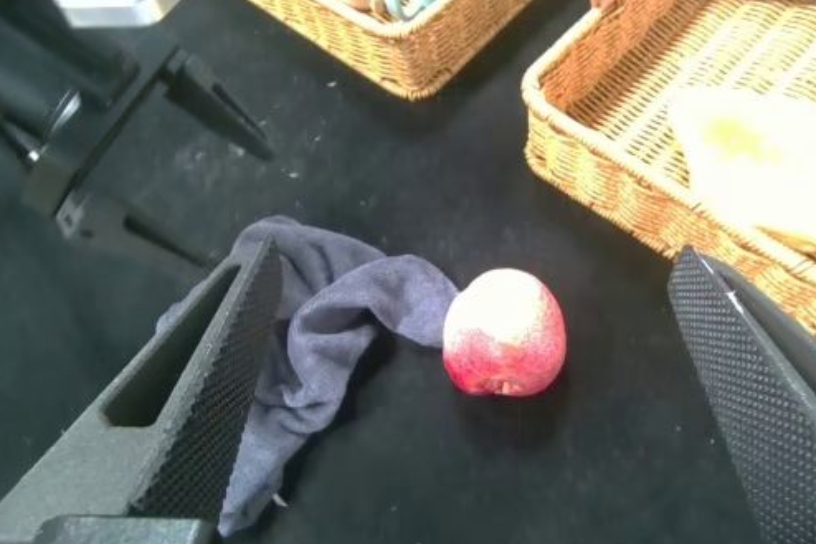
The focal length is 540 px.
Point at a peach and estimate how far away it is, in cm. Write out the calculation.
Position in the image: (507, 329)
Edges: (504, 268), (504, 394)
Size in pixels = 394 − 268 = 126 px
Real size ≈ 6.8 cm
Distance from the camera = focal length × real size / size in pixels = 540 × 6.8 / 126 = 29.1 cm
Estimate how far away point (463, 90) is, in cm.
42.6
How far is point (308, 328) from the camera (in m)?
0.32
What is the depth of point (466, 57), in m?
0.43
